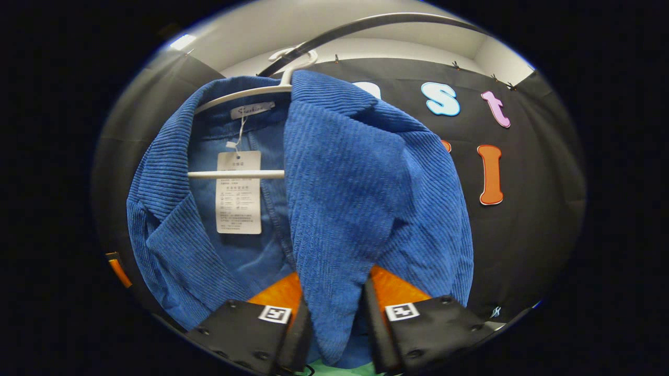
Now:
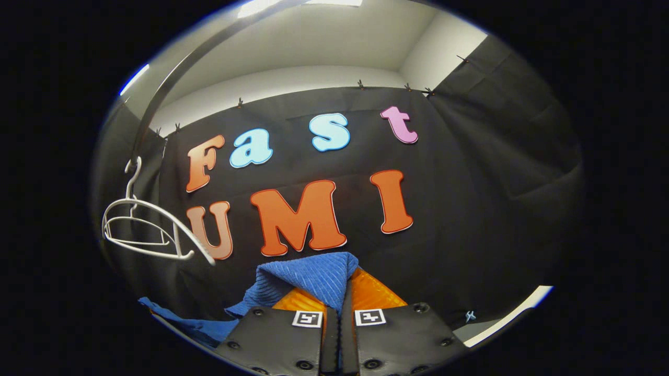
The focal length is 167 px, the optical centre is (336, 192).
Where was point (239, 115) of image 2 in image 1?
[339, 68]
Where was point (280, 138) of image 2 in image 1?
[393, 94]
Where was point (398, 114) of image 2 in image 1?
[494, 99]
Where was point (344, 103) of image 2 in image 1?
[448, 77]
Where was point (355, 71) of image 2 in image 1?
[441, 53]
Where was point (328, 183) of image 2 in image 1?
[445, 143]
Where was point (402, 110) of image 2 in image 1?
[496, 97]
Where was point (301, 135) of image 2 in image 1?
[415, 96]
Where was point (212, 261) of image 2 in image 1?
hidden
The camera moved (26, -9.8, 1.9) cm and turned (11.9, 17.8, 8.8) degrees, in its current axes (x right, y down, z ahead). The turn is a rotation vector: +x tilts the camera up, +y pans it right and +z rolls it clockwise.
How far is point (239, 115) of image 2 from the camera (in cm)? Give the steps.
Same point in image 1: (339, 68)
Lens distortion: too large to triangulate
Depth by eye ~ 80.2 cm
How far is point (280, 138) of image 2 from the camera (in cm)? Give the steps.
Same point in image 1: (393, 94)
Lens distortion: too large to triangulate
Depth by eye ~ 75.8 cm
